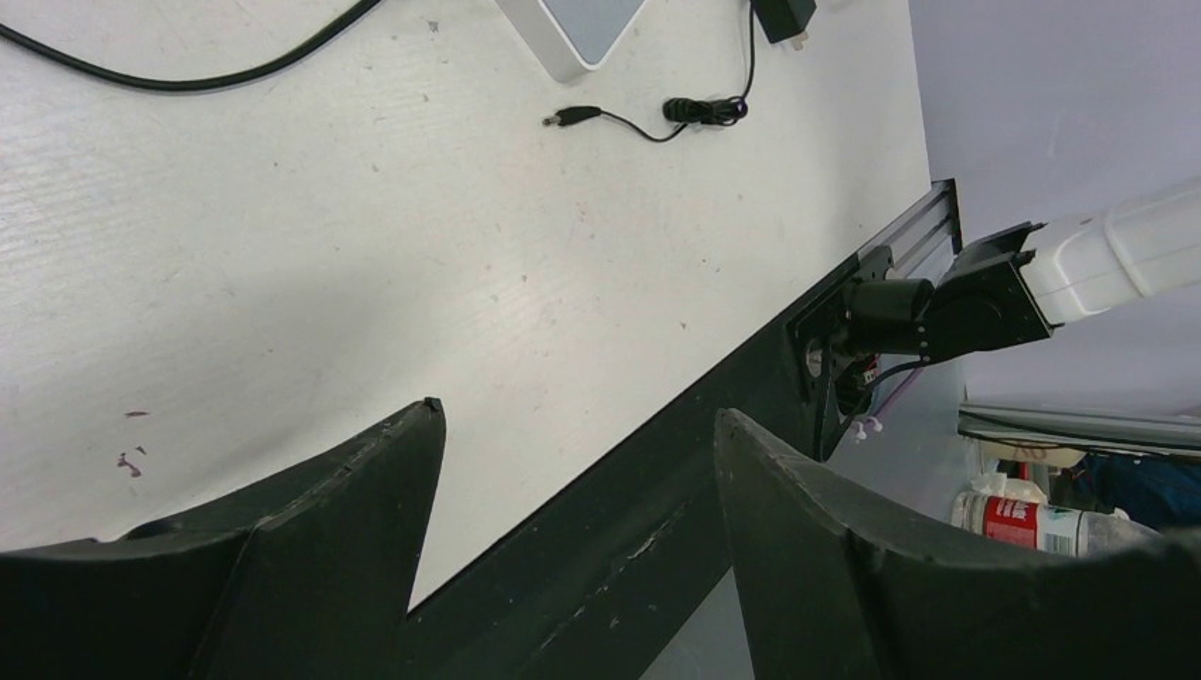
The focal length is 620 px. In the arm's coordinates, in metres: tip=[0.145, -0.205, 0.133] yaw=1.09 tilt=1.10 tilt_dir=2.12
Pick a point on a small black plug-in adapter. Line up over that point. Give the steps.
Small black plug-in adapter: pixel (786, 27)
Spot straight below the gripper: (356, 386)
Error right in the picture ≈ 0.288 m
Error up in the picture ≈ 0.236 m
Picture right, in the arm's axes = (cos(yaw), sin(yaw)) = (cos(1.09), sin(1.09)) = (0.462, 0.887)
Picture up, in the arm's axes = (-sin(yaw), cos(yaw)) = (-0.887, 0.462)
Move = error right · picture right + error up · picture up = 0.288 · (0.462, 0.887) + 0.236 · (-0.887, 0.462) = (-0.076, 0.364) m
New position = tip + move = (0.145, -0.205) + (-0.076, 0.364) = (0.069, 0.159) m
Length of the move = √((-0.076)² + 0.364²) = 0.372 m
Lined up before the move (within 0.02 m)? 0.372 ≥ 0.02, so no
